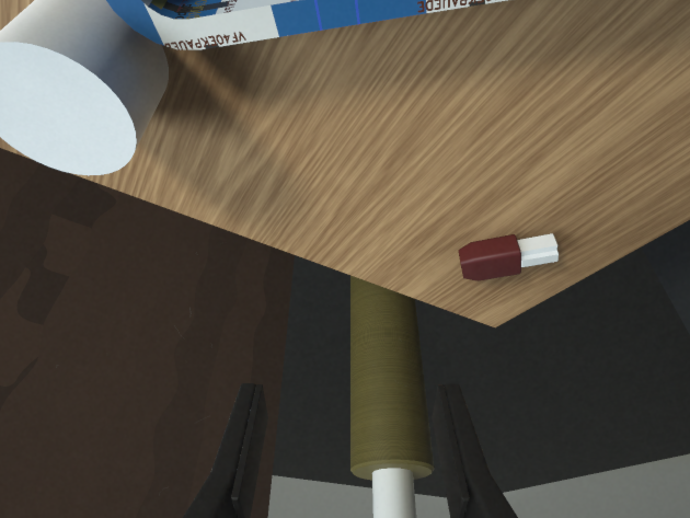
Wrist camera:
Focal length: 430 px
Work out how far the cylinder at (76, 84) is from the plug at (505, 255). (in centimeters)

Roughly 15.8 cm.

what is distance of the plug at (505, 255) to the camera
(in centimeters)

I'd estimate 17.9 cm.

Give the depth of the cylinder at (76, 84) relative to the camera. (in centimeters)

Around 9.8 cm.

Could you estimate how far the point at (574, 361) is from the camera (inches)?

Somewhere near 87.2 in.

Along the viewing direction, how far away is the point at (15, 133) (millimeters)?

It's 108 mm away.

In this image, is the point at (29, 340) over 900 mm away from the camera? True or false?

False

